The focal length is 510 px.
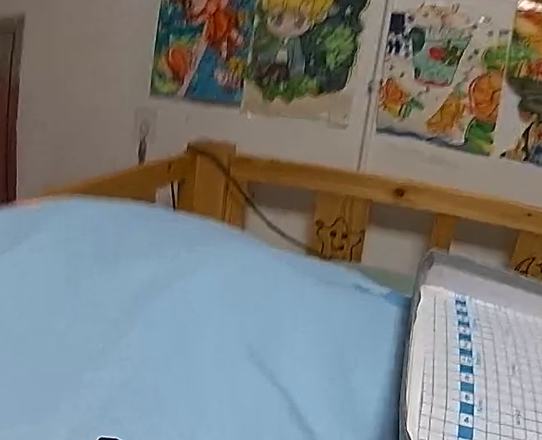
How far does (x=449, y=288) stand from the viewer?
432 mm

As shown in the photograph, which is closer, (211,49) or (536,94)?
(536,94)

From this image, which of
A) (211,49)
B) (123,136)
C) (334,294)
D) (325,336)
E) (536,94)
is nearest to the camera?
(325,336)

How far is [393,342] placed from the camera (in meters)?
0.34

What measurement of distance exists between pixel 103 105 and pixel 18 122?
324 mm

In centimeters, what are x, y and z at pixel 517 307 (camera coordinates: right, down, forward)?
(22.0, 7.5, 41.9)

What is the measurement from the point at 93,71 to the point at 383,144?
775 millimetres

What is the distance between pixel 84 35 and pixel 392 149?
2.824 ft

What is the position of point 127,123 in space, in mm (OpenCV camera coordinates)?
(-371, -253, 1280)

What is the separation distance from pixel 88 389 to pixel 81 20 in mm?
1267

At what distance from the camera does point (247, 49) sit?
1150 mm

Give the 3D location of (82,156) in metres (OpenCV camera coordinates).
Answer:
(-0.516, -0.185, 1.340)

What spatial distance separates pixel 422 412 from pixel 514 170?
35.05 inches

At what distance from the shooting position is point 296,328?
1.061ft

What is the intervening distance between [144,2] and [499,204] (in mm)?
978

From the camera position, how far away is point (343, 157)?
114.3 cm

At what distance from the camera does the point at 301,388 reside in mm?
284

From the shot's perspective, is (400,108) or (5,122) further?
(5,122)

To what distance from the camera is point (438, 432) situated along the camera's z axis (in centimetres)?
28.1

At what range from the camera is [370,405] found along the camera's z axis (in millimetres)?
293

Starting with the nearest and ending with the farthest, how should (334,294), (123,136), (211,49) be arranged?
(334,294) < (211,49) < (123,136)

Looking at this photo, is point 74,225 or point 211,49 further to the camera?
point 211,49

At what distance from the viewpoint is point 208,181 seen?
3.731ft
